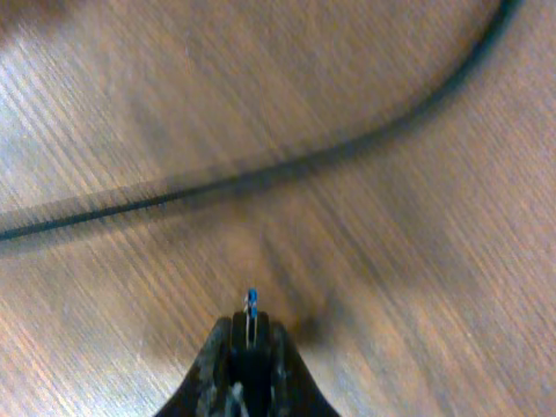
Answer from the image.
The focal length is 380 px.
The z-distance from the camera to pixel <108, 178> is 9.6cm.
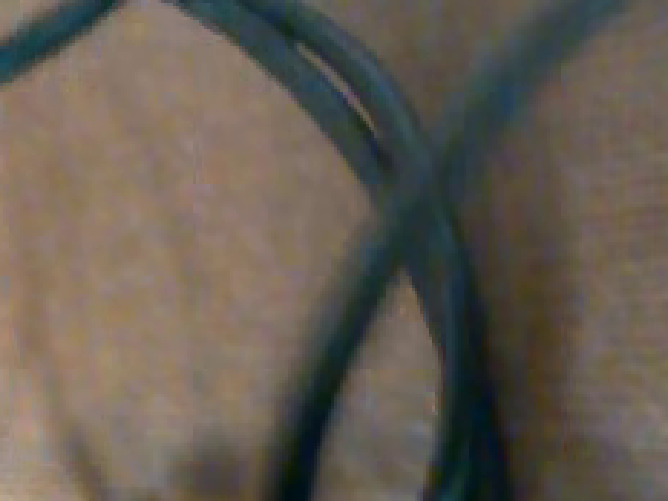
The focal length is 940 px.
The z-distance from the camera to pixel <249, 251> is 16.9cm.
